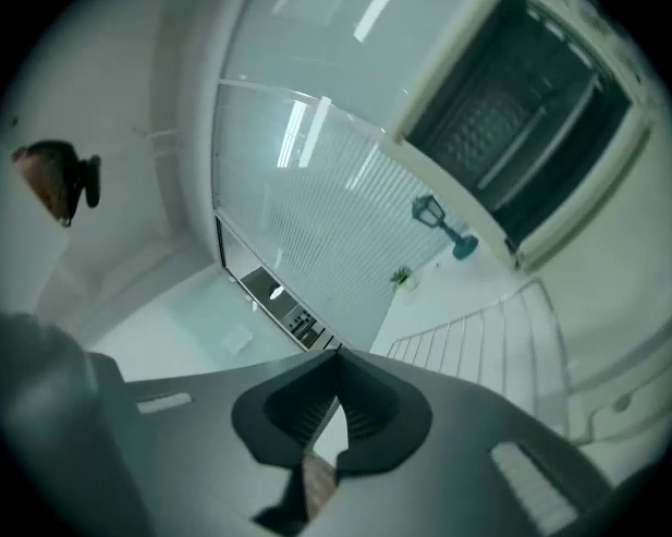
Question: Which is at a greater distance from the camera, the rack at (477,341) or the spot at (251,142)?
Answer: the spot at (251,142)

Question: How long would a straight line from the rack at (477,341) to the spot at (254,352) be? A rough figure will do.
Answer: 190cm

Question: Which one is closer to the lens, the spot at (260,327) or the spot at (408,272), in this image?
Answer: the spot at (408,272)

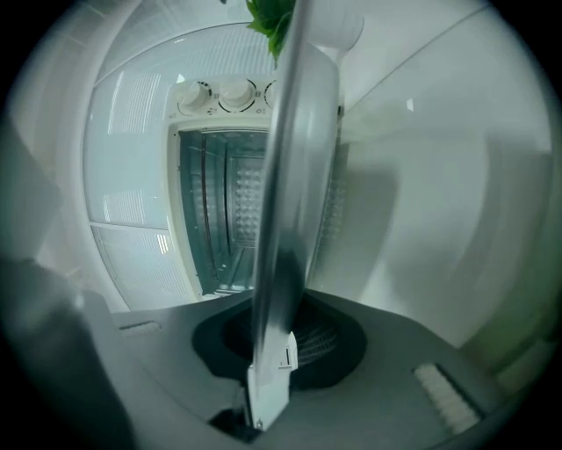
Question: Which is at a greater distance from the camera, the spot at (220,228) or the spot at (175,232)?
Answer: the spot at (220,228)

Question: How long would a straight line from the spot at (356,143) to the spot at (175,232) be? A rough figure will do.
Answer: 29cm

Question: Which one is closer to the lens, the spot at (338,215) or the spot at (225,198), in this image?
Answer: the spot at (338,215)

